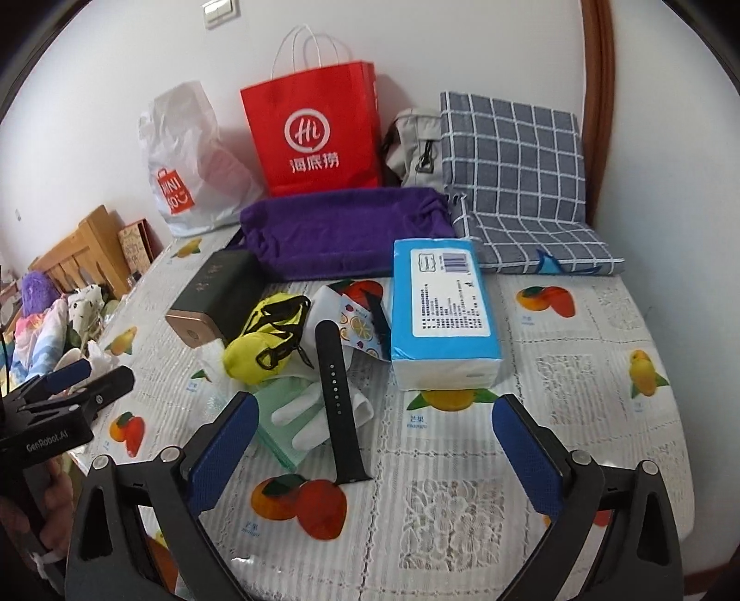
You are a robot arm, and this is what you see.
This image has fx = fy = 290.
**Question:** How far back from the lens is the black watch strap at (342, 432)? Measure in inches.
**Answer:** 8.2 inches

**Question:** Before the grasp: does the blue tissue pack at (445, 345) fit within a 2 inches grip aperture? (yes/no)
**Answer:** no

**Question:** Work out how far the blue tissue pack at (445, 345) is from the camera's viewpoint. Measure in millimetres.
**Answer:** 214 millimetres

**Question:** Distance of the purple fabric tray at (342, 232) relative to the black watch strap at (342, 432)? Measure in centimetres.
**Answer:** 31.9 centimetres

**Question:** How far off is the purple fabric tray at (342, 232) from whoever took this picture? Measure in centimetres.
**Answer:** 43.6 centimetres

